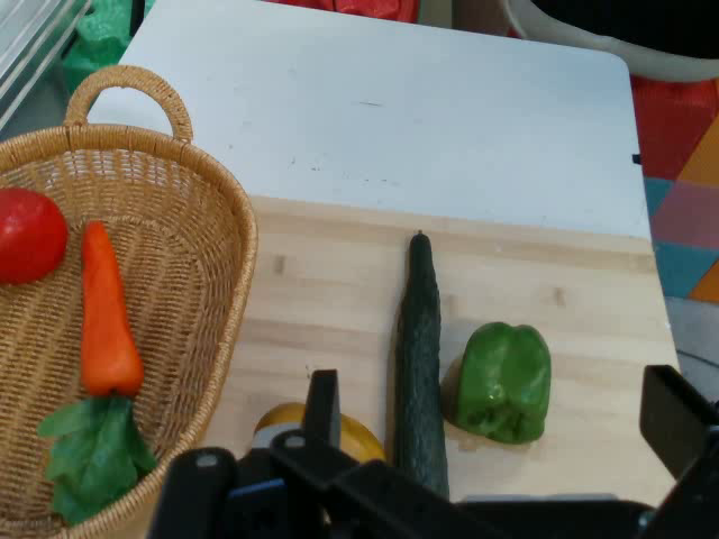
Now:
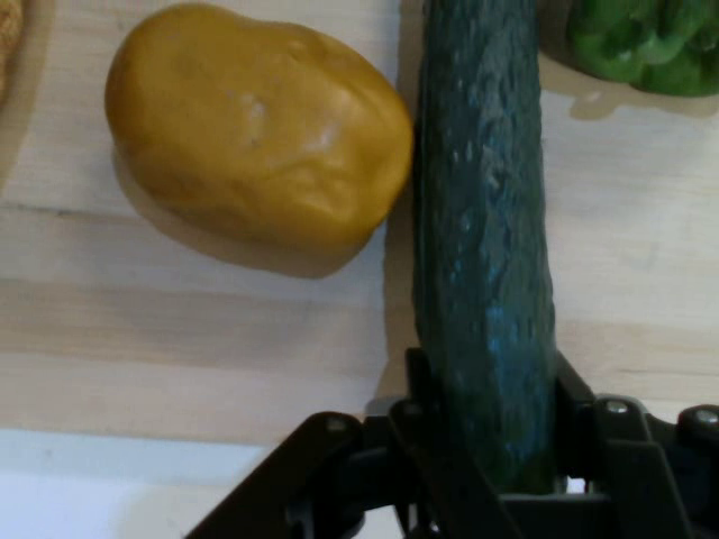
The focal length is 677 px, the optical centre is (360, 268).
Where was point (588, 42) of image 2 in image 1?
[461, 419]
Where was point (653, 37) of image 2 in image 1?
[487, 420]
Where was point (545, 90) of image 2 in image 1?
[447, 437]
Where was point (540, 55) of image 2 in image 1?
[445, 421]
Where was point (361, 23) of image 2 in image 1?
[362, 401]
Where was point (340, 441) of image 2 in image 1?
out of view
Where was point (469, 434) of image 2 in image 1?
out of view
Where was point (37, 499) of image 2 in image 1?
out of view
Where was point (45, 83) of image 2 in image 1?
[214, 426]
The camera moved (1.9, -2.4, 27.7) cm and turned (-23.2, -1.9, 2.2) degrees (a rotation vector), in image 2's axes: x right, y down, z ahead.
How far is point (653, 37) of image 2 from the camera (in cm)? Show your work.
Same point in image 1: (487, 420)
Lens distortion: small
Corrected for the turn = (487, 420) rotated by (23.2, 1.9, -2.2) degrees = (510, 137)
Disparity in x = 510 − 653 = -143 px
Pixels from centre = 510 − 360 = 150 px
Depth = (focal length × move right − pixels from centre × move ahead) ÷ disparity = (677 × 1.9 − 150 × 27.7) ÷ (-143) = (1286.3 − 4155) ÷ (-143) = -2868.7 ÷ (-143) = 20.1 cm
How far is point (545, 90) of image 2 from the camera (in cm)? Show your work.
Same point in image 1: (447, 437)
Lens distortion: small
Corrected for the turn = (447, 437) rotated by (23.2, 1.9, -2.2) degrees = (470, 155)
Disparity in x = 470 − 545 = -75 px
Pixels from centre = 470 − 360 = 110 px
Depth = (focal length × move right − pixels from centre × move ahead) ÷ disparity = (677 × 1.9 − 110 × 27.7) ÷ (-75) = (1286.3 − 3047) ÷ (-75) = -1760.7 ÷ (-75) = 23.5 cm
